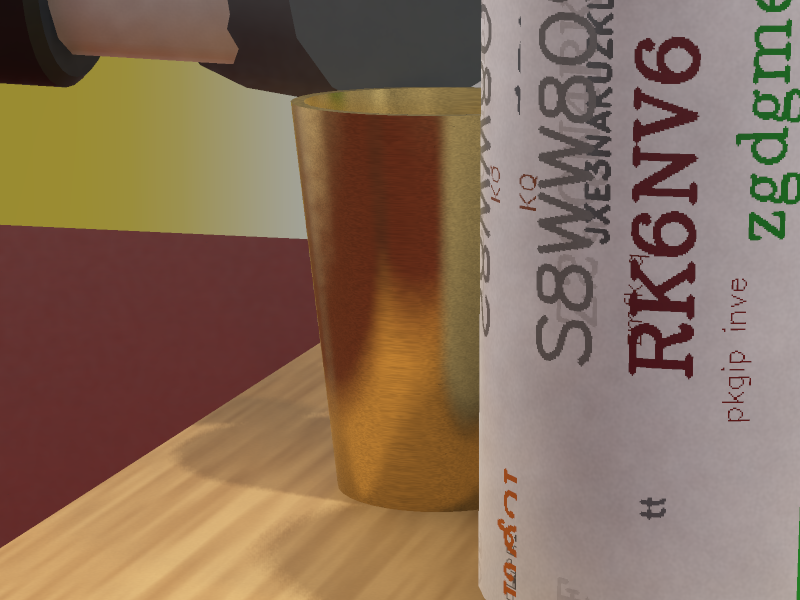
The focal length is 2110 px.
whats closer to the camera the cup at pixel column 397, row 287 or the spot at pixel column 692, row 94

The spot at pixel column 692, row 94

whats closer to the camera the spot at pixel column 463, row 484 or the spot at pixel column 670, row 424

The spot at pixel column 670, row 424

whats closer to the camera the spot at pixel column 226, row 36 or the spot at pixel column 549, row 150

The spot at pixel column 549, row 150

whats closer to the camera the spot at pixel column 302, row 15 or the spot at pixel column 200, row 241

The spot at pixel column 302, row 15

